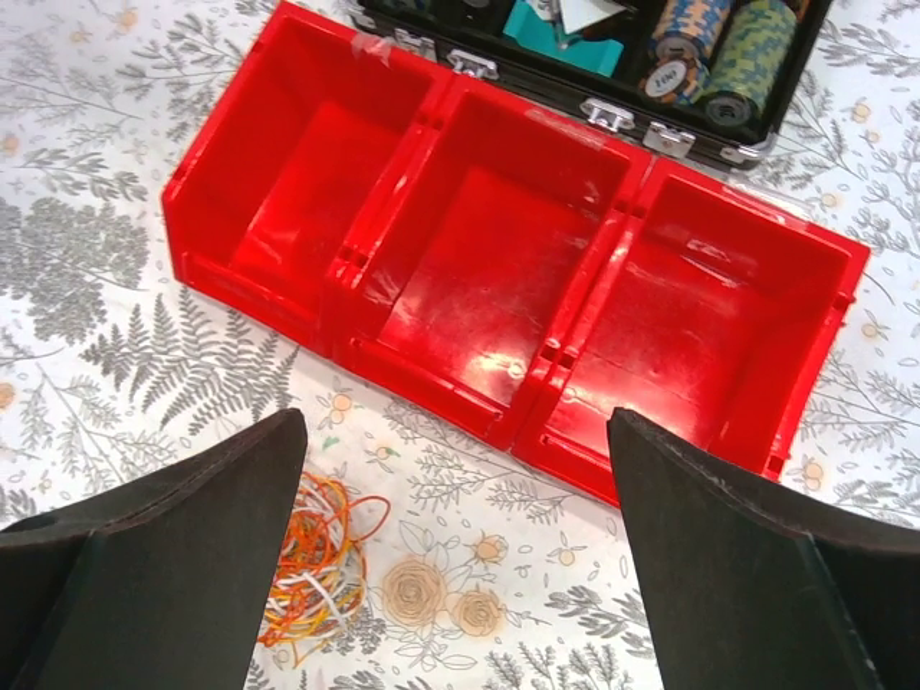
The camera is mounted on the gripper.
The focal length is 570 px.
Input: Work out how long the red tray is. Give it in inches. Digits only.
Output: 14.1
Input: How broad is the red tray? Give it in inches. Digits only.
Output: 7.1
